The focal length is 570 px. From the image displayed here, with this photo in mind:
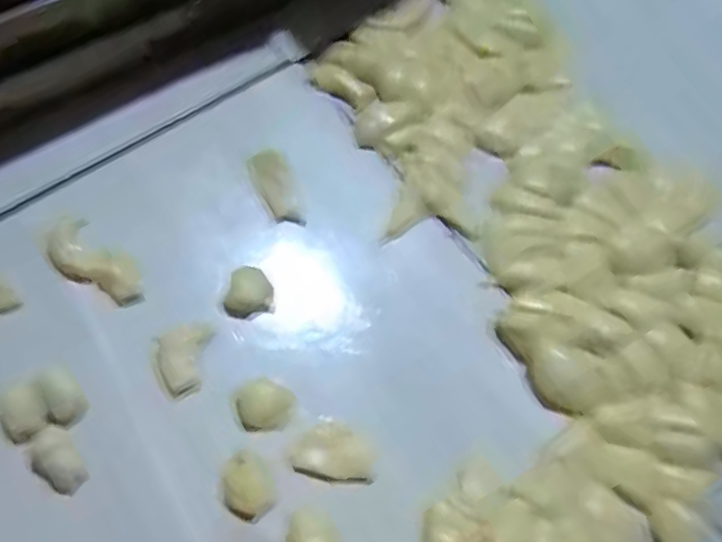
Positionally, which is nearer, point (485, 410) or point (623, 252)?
point (485, 410)

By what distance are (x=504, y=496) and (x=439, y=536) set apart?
0.195 feet

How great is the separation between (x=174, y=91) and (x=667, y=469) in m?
0.511

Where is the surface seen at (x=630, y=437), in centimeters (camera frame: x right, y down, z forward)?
(19.8, 12.6, 46.5)

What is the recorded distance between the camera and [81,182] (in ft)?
1.546

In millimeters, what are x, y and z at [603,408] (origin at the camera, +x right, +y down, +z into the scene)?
(180, 106, 468)

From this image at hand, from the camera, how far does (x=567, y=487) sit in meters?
0.444

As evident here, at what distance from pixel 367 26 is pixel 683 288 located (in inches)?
14.36

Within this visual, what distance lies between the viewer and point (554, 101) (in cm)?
59.1

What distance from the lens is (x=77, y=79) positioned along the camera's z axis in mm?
482

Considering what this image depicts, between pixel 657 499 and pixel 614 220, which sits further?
pixel 614 220

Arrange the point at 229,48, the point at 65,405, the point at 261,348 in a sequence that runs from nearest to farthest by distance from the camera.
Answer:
the point at 65,405
the point at 261,348
the point at 229,48

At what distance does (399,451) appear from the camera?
44.0cm

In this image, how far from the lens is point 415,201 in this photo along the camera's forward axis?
0.523m

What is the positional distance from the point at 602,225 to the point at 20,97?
510 mm

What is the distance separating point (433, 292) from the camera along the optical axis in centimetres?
49.7

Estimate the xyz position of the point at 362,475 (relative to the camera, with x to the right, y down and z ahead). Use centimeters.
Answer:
(0.0, 15.3, 42.5)

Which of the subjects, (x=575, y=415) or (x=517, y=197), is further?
(x=517, y=197)

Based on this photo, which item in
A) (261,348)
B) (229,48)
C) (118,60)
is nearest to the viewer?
(261,348)

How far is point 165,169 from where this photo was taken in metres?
0.495

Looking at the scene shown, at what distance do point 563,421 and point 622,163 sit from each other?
0.250m

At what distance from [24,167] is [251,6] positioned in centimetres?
26.4

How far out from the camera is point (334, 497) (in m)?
0.411
